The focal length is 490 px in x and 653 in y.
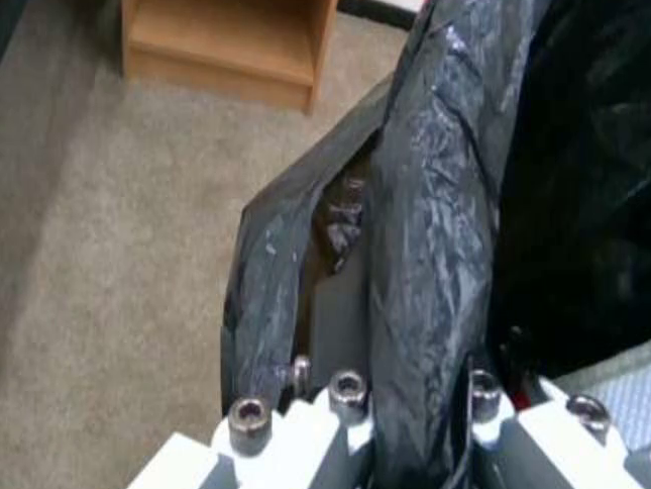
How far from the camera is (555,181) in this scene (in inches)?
7.82

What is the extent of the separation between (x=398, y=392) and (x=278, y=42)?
105.4 centimetres

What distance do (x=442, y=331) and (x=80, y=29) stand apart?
109.9cm

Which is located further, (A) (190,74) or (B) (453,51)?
(A) (190,74)

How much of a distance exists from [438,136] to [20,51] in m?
1.038

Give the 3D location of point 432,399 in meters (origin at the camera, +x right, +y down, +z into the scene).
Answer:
(0.020, 0.022, 0.091)

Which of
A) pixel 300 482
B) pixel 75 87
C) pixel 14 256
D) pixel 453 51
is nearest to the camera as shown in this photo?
pixel 300 482

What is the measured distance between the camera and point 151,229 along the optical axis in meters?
0.813

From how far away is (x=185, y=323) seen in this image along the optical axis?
0.743 metres

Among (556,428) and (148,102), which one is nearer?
(556,428)

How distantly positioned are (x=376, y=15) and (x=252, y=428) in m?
1.402

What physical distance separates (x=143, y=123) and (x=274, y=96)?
0.907 feet

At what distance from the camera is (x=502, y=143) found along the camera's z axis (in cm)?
11.2

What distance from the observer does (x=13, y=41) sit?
930mm

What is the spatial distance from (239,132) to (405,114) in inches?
36.35

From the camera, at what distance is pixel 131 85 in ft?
3.195

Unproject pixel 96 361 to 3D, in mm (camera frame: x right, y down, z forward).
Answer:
(-312, 119, 675)

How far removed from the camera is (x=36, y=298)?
2.277 feet

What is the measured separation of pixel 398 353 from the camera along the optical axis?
0.310 ft

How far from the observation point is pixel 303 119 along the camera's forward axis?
1.083 meters

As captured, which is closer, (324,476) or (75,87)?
(324,476)

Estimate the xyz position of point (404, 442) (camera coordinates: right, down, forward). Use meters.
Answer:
(0.015, 0.027, 0.090)

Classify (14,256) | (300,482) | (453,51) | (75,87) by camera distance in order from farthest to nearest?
(75,87) → (14,256) → (453,51) → (300,482)
